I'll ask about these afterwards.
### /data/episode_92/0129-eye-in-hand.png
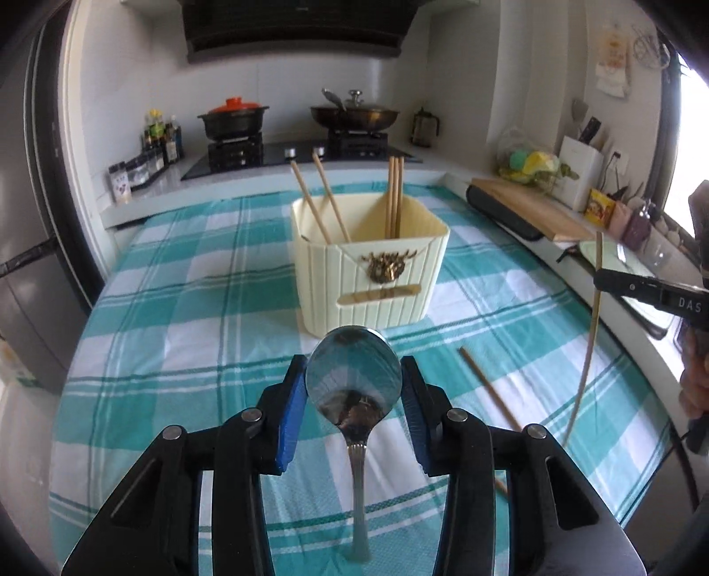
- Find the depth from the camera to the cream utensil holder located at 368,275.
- 26.7 centimetres
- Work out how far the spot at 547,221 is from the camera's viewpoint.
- 47.5 centimetres
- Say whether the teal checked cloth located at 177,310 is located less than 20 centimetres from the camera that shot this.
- nope
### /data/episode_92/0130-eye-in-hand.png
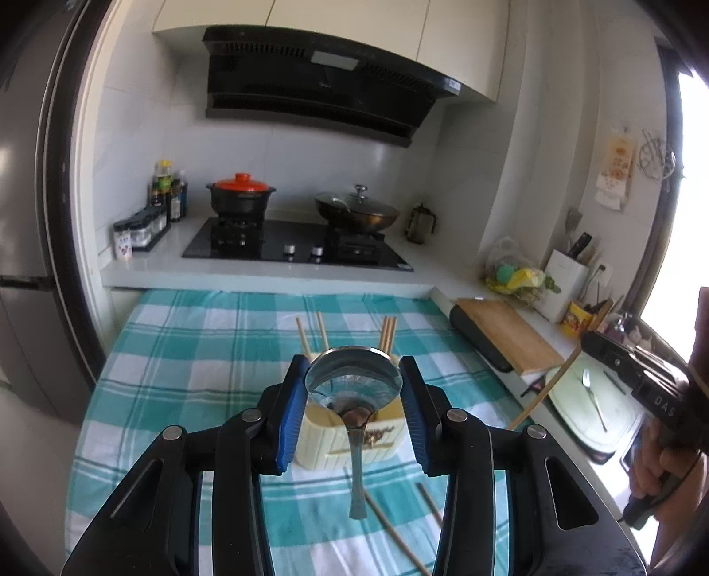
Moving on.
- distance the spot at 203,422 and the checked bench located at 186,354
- 16.7 centimetres
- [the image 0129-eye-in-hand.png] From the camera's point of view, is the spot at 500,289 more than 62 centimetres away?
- nope
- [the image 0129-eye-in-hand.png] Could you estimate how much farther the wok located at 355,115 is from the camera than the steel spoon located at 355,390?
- 62.7 centimetres
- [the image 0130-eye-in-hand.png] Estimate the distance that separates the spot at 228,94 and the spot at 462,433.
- 113.2 centimetres
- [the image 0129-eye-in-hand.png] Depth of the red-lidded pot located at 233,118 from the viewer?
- 66.2 centimetres
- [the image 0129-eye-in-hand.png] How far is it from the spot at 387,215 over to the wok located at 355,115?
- 59.2 centimetres
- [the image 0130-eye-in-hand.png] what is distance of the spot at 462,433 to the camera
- 6.4 centimetres
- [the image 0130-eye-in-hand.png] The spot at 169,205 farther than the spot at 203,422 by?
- 52.2 centimetres
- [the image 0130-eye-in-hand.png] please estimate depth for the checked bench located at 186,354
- 46.0 centimetres
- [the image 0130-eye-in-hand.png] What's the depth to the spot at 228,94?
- 73.5 centimetres
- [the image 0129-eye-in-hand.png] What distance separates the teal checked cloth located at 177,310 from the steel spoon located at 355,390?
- 33.5 centimetres
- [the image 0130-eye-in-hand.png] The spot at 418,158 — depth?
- 120.3 centimetres
